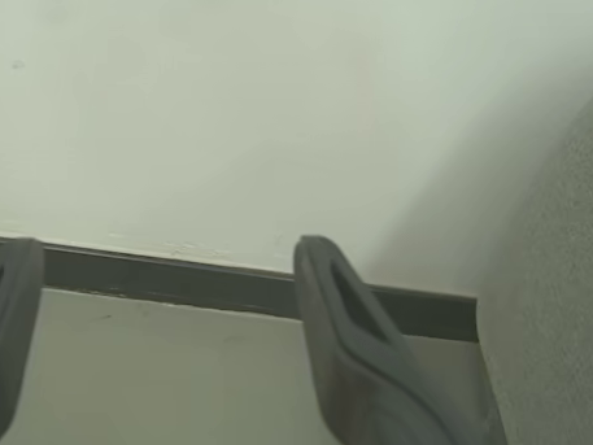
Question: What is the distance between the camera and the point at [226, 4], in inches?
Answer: 14.8 inches

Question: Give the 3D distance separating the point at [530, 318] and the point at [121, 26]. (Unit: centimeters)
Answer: 28.8 centimeters

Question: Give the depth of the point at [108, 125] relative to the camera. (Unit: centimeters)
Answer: 42.8 centimeters

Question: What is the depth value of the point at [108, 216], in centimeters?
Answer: 47.8 centimeters

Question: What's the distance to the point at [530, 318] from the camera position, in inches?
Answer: 13.8 inches

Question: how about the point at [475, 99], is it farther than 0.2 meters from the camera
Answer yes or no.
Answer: yes

